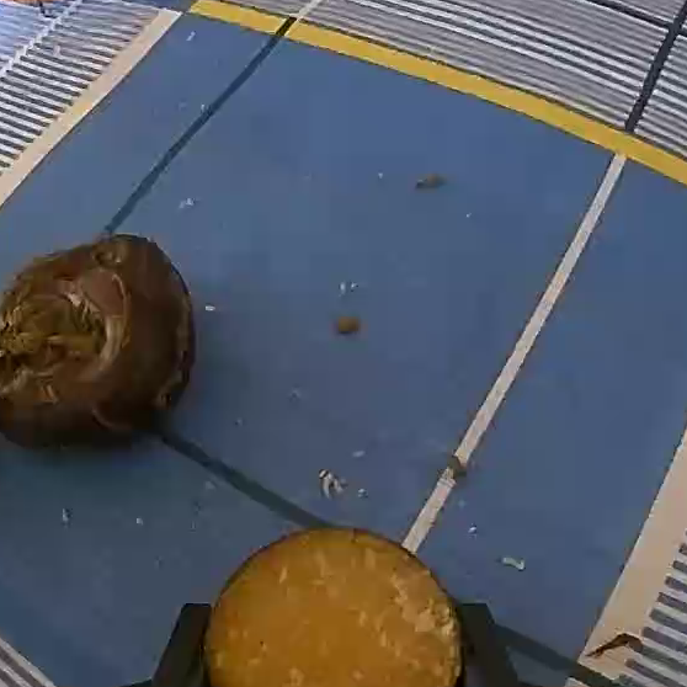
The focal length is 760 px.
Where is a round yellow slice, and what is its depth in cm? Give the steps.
Position in the image: (331, 648)
Endpoints: (204, 648), (461, 648)
Size in the image = 461 - 204 = 257 px
Real size ≈ 3.6 cm
Distance from the camera = focal length × real size / size in the image = 760 × 3.6 / 257 = 10.6 cm
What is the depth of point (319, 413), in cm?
14.3
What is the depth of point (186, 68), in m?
0.184
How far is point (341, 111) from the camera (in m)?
0.170
